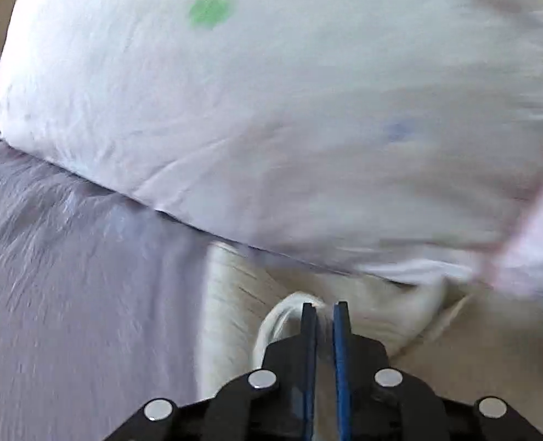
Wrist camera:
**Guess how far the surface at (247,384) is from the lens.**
8 cm

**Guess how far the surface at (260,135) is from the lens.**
20 cm

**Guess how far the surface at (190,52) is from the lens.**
18 cm

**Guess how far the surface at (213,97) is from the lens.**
19 cm

